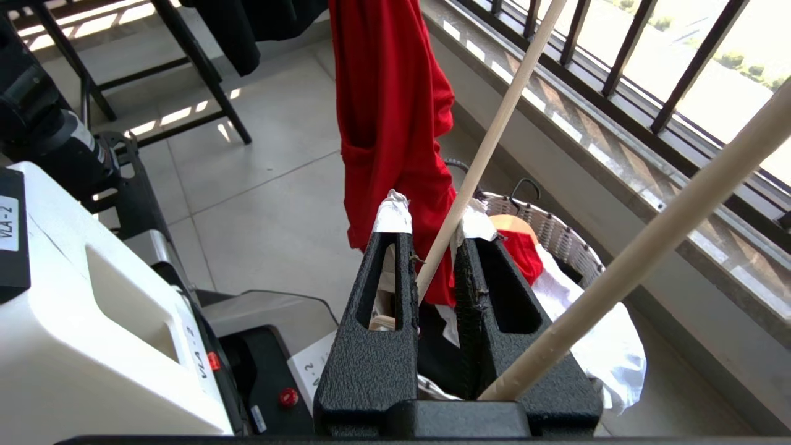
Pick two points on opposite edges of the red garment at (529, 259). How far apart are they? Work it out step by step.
Real size ≈ 8.1 cm
Endpoints: (512, 232), (539, 275)
Apparent size = sqrt((539 - 512)^2 + (275 - 232)^2) = 51 px
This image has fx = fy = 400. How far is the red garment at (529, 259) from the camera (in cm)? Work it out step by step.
Depth = focal length * real size / apparent size = 400 * 8.1 / 51 = 63.5 cm
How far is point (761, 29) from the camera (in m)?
0.590
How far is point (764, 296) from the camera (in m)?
0.635
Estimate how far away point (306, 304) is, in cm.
71.3
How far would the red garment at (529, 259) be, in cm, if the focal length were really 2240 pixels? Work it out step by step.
Depth = focal length * real size / apparent size = 2240 * 8.1 / 51 = 355.8 cm
